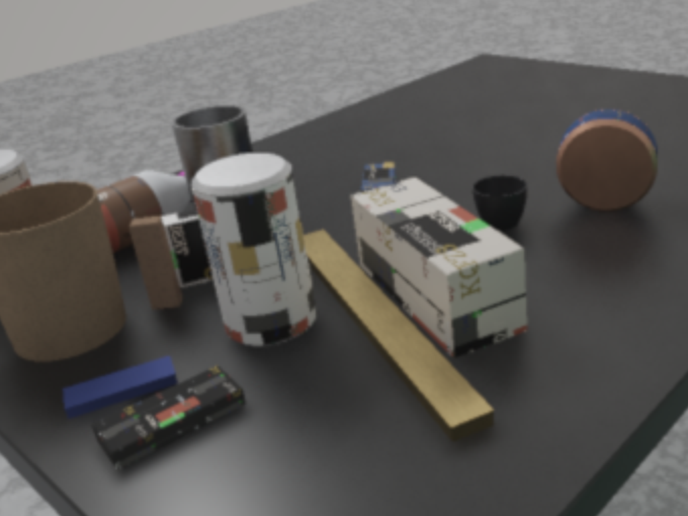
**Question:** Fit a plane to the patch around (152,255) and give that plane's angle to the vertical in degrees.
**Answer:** 0

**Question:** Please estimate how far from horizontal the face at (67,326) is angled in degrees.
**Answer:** 87

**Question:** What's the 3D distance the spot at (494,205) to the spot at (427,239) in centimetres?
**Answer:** 14

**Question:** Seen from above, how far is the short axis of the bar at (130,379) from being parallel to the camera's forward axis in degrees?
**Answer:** 20

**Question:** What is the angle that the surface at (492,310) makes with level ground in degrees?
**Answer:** 90

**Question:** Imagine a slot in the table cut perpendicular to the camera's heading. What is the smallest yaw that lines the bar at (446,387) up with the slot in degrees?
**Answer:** 69

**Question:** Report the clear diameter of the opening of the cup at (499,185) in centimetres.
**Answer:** 4

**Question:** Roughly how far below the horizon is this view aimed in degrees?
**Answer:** 27

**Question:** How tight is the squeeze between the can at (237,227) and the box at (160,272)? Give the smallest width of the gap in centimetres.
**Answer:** 5

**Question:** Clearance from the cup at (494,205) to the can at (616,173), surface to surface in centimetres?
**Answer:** 3

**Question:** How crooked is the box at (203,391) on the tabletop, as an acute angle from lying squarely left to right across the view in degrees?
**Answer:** 34

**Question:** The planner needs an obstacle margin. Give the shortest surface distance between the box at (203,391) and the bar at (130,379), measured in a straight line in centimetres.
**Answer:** 2

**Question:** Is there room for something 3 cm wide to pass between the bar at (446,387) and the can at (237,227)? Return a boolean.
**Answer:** False

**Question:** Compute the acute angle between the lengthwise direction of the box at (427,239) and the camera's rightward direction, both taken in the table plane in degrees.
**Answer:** 68

